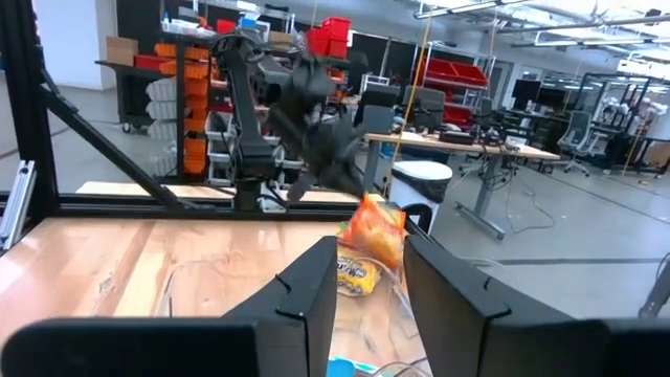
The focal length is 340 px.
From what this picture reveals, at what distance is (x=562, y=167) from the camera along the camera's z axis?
546.7 cm

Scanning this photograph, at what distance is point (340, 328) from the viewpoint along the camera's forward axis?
1.512 feet

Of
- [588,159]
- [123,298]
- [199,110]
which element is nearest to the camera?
[123,298]

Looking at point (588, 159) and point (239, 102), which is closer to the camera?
point (239, 102)

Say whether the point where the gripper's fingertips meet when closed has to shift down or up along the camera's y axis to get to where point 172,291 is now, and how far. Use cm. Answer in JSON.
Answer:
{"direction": "down", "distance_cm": 12.7}

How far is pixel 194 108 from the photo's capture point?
7.622 ft

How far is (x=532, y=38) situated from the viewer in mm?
5133

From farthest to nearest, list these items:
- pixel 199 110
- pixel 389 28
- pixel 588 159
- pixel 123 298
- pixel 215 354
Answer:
pixel 588 159
pixel 389 28
pixel 199 110
pixel 123 298
pixel 215 354

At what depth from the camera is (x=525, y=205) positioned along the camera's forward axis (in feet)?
12.05

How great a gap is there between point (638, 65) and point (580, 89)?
88.5cm

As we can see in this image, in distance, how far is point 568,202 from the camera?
13.159ft

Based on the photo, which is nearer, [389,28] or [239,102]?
[239,102]

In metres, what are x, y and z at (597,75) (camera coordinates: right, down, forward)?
(3.956, -1.708, 5.093)

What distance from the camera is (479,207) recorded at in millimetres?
3057

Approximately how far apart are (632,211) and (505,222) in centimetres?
217.9

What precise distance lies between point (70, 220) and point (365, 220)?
52.6 centimetres

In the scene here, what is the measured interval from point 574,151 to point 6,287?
6464 millimetres

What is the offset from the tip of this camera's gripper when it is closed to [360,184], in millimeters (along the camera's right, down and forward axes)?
(29, -25, 455)

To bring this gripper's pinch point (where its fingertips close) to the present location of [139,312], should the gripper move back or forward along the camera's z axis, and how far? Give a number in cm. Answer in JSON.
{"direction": "forward", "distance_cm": 32.3}

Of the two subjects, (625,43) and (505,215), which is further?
(625,43)

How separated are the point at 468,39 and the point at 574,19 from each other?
151.9 centimetres

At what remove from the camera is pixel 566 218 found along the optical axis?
3.47 metres

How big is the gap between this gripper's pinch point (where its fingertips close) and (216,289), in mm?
448

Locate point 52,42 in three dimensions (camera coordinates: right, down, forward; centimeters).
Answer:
(-325.1, -167.1, 384.3)

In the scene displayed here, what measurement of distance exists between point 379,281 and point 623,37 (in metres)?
6.61

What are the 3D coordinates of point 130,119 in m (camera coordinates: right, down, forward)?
(-2.111, -0.701, 3.439)

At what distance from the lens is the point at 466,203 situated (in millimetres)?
3395
